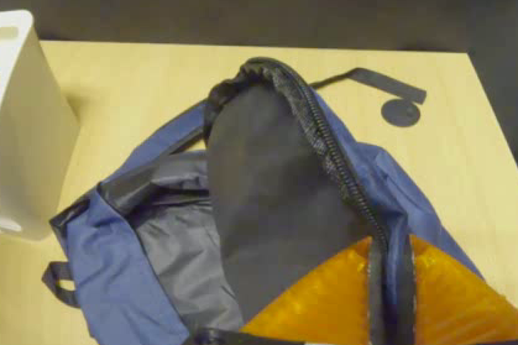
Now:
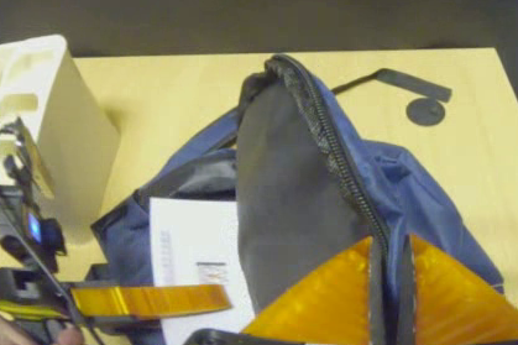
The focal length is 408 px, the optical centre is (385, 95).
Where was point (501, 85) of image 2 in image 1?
[474, 90]
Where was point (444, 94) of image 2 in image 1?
[419, 96]
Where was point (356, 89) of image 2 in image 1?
[330, 87]
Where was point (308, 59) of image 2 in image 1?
[286, 57]
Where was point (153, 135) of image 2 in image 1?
[116, 125]
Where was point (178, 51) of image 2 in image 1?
[145, 40]
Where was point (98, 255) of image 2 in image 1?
[57, 252]
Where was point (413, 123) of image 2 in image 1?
[388, 123]
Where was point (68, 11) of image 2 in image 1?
out of view
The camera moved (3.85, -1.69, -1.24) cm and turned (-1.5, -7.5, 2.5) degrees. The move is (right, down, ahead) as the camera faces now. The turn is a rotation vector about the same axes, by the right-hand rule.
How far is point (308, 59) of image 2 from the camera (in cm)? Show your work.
Same point in image 1: (286, 57)
Lens distortion: too large to triangulate
Estimated depth ~ 66.7 cm
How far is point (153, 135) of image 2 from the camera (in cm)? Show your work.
Same point in image 1: (116, 125)
Lens distortion: too large to triangulate
Estimated depth ~ 54.0 cm
